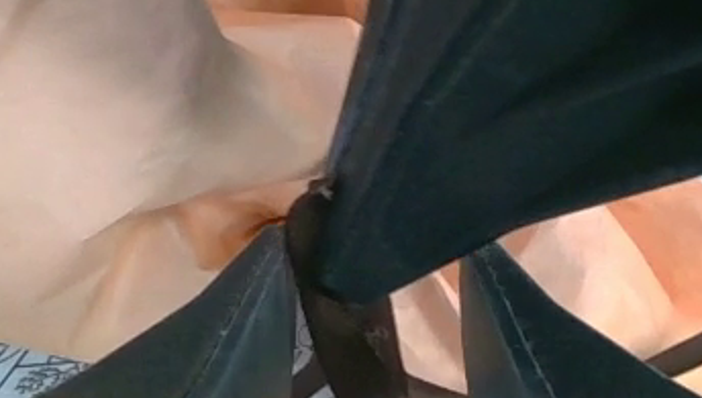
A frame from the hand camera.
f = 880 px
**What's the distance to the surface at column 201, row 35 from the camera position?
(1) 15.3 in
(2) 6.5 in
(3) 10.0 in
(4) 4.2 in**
(2)

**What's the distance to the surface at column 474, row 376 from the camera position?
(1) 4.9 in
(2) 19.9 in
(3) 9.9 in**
(1)

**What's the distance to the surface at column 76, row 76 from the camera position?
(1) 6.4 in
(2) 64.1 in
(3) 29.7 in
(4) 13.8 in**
(1)

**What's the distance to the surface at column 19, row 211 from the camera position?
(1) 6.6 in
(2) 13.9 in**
(1)

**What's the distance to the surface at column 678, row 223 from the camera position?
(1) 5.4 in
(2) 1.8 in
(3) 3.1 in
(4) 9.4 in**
(4)

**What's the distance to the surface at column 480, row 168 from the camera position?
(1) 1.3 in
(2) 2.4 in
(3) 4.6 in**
(3)

